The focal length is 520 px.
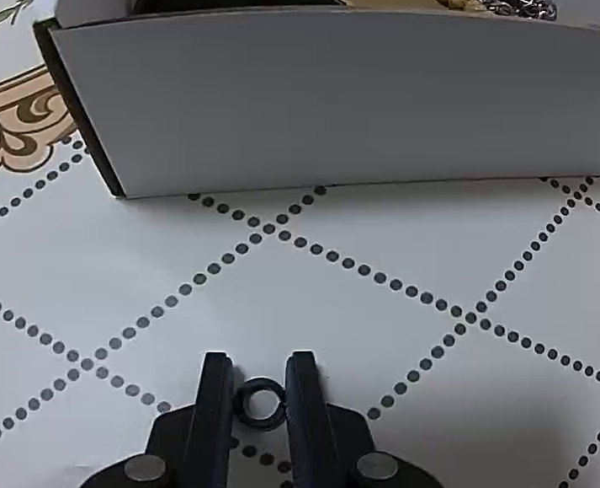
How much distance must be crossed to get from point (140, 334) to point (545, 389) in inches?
4.49

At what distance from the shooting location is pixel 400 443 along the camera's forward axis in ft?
0.411

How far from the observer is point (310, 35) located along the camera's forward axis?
0.093m

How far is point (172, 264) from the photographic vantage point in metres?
0.140

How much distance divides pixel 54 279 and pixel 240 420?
0.065m

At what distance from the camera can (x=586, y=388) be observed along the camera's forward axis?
13.3 cm

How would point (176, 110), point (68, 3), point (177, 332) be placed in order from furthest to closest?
point (177, 332) > point (176, 110) > point (68, 3)

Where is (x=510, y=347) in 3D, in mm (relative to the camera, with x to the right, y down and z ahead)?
(60, 29, 137)

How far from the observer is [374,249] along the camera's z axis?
0.478ft

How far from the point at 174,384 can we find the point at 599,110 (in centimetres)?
13.7

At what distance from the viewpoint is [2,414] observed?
119mm

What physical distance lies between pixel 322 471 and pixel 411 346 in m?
0.060

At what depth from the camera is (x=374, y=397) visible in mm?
130

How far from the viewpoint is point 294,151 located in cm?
13.2

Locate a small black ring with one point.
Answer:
[259, 404]

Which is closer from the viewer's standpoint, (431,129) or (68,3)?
(68,3)

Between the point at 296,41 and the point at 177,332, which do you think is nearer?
the point at 296,41

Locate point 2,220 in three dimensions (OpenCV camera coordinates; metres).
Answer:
(-0.091, -0.007, 0.140)
